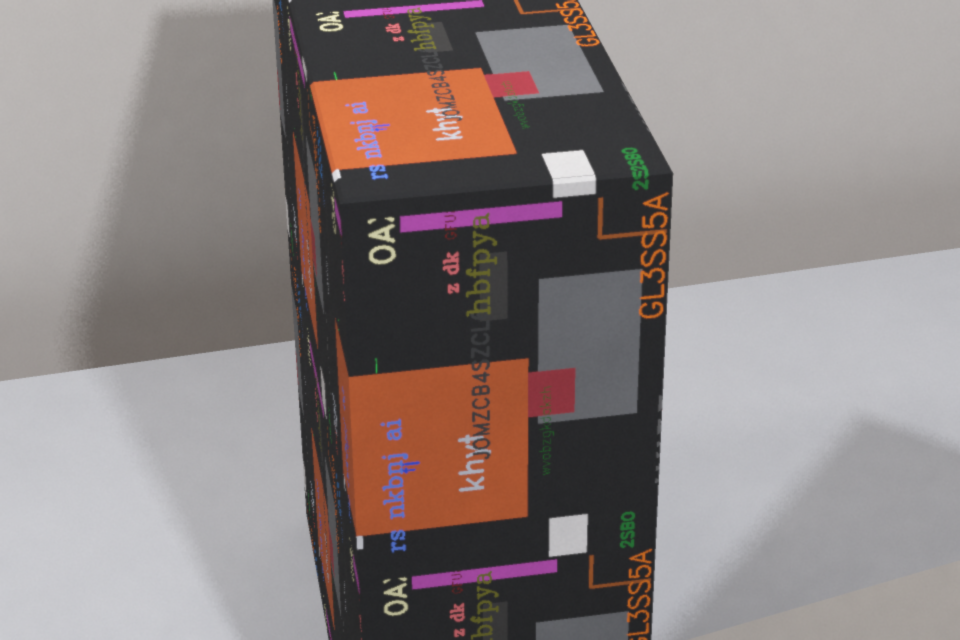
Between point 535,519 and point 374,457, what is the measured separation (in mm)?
41

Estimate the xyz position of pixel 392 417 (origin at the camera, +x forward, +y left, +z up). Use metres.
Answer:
(0.438, 0.019, -0.021)

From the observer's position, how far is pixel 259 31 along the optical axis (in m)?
0.717

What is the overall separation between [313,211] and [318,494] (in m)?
0.118

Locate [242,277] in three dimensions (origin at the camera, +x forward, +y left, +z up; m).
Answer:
(0.766, 0.088, 0.016)

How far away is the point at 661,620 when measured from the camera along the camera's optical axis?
1.992 ft

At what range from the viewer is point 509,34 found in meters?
0.475

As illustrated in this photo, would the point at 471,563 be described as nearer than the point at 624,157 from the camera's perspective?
No

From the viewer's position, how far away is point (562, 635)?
479 millimetres

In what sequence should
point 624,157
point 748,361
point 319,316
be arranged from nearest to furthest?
point 624,157
point 319,316
point 748,361

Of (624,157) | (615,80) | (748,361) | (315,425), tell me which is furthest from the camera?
(748,361)

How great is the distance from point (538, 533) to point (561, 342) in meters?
0.050

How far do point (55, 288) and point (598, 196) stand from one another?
37.6 centimetres

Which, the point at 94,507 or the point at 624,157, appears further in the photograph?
the point at 94,507

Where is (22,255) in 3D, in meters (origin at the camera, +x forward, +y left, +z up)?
(0.739, 0.164, 0.023)

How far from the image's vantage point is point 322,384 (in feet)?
1.685

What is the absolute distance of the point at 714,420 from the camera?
2.276 feet

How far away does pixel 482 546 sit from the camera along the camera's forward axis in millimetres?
461

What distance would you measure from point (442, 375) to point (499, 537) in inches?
1.83

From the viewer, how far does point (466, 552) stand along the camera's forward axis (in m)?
0.461

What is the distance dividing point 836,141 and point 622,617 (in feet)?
1.194

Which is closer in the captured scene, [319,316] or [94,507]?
[319,316]

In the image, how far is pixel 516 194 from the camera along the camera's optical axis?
415 millimetres
